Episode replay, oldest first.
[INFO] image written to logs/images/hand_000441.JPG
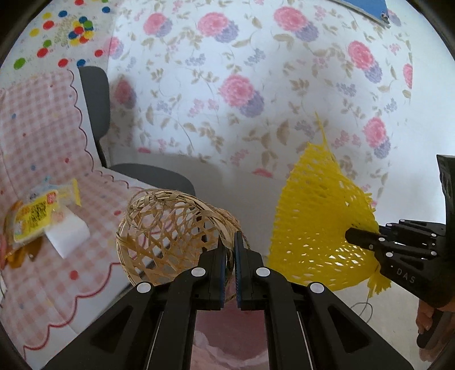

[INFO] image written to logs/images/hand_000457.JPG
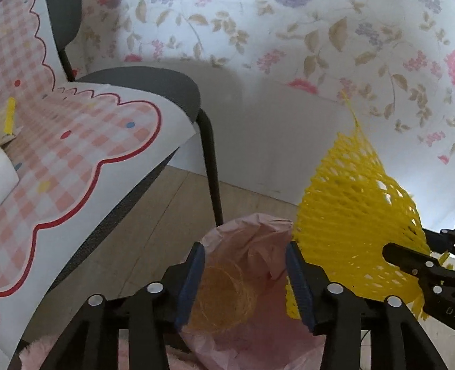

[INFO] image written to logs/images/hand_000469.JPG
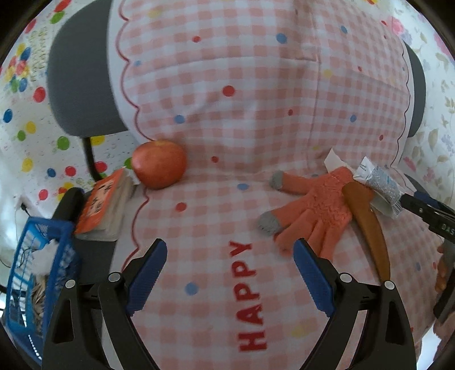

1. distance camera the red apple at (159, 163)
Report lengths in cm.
21.7 centimetres
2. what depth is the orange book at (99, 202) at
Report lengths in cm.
18.7 centimetres
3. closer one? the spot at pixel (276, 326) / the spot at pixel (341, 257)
the spot at pixel (276, 326)
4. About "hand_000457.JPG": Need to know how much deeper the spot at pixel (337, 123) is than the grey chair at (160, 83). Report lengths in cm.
21.7 centimetres
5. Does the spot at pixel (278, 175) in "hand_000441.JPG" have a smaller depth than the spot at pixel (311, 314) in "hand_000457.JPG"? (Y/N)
N
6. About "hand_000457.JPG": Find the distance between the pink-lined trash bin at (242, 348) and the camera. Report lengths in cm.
24.0 centimetres
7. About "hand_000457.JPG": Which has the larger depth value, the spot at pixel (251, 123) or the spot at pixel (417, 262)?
the spot at pixel (251, 123)
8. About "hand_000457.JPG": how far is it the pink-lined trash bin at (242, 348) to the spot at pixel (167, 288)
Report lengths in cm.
26.0 centimetres
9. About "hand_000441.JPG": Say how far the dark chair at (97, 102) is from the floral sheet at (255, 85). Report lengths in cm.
48.9 centimetres
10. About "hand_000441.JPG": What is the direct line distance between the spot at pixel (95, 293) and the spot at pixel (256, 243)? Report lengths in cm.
69.7 centimetres
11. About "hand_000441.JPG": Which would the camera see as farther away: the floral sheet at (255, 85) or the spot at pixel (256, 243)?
the spot at pixel (256, 243)
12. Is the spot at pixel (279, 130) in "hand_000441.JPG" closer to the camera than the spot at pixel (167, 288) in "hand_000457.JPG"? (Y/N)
N
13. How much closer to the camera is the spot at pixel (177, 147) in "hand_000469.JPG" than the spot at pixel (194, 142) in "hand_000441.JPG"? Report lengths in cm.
36.2 centimetres
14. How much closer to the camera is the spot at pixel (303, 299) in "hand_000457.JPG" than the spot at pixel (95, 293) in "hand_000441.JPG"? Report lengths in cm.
7.4 centimetres
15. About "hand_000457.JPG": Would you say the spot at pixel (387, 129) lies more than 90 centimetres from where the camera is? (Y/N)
N
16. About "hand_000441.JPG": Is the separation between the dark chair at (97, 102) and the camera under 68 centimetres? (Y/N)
Y
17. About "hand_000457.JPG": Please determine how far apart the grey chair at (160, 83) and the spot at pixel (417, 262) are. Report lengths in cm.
32.7 centimetres
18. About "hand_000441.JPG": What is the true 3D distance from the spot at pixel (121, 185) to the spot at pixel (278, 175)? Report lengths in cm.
47.9 centimetres
